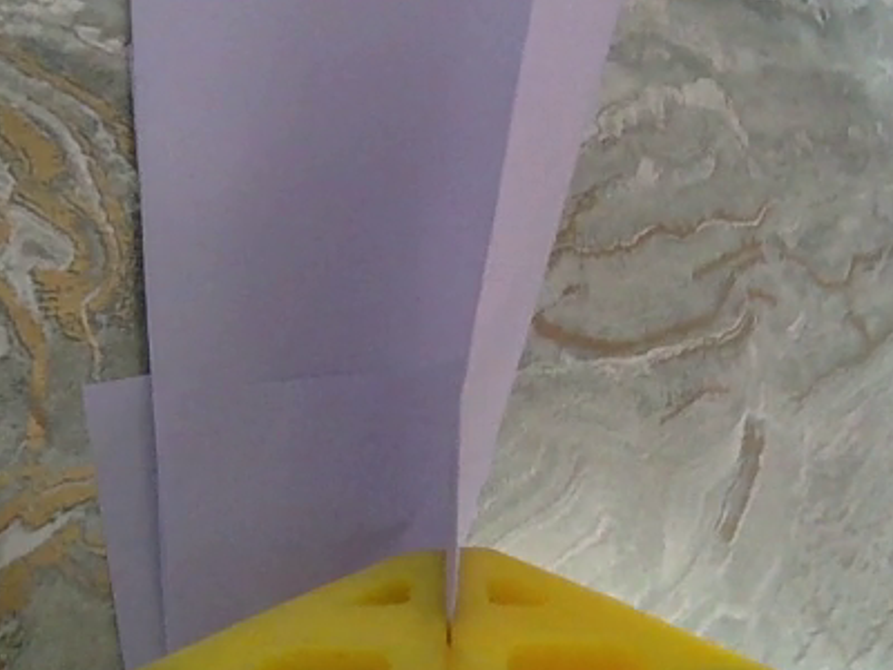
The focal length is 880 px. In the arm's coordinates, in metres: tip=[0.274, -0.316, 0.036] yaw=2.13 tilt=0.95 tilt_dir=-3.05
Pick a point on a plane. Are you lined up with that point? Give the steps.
Plane: at (342, 137)
Spot straight below the gripper: (357, 601)
Error right in the image: about -0.006 m
Error up in the image: about 0.063 m
Image right, in the arm's axes = (cos(yaw), sin(yaw)) = (cos(2.13), sin(2.13)) = (-0.531, 0.848)
Image up, in the arm's axes = (-sin(yaw), cos(yaw)) = (-0.848, -0.531)
Move = error right * image right + error up * image up = -0.006 * (-0.531, 0.848) + 0.063 * (-0.848, -0.531) = (-0.050, -0.039) m
Target = tip + move = (0.274, -0.316) + (-0.050, -0.039) = (0.224, -0.355) m
Distance to move = sqrt((-0.050)^2 + (-0.039)^2) = 0.063 m
Lined up (within 0.02 m)? 0.063 >= 0.02, so no
